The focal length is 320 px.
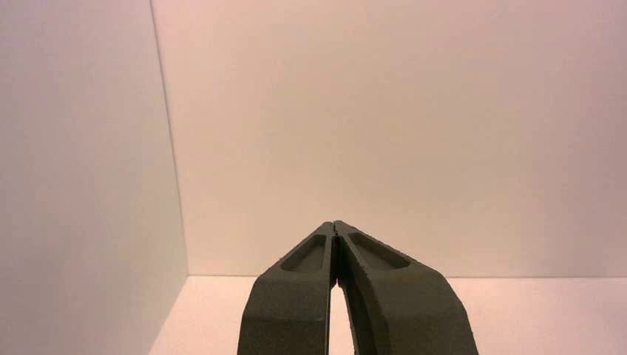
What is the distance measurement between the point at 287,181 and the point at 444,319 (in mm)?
459

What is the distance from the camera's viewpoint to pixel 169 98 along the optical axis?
47.5 centimetres

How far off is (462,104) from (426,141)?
7.3 centimetres

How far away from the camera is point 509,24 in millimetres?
427

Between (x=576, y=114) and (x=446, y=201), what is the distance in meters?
0.226

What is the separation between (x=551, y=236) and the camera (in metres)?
0.561

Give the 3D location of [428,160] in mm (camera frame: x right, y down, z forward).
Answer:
(183, -27, 504)

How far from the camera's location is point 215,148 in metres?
0.503

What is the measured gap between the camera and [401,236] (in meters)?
0.561

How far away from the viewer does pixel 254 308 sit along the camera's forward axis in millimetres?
71

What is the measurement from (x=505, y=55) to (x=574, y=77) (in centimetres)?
11.0

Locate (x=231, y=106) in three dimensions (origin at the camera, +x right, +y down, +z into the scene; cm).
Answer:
(-12.1, -10.6, 47.6)

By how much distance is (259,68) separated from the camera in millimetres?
453

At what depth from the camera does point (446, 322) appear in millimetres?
70

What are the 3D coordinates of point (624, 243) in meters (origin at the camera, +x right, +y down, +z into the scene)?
(0.557, 0.118, 0.567)

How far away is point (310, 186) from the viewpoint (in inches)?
20.68

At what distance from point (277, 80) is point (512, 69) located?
0.333m

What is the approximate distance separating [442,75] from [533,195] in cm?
26.5
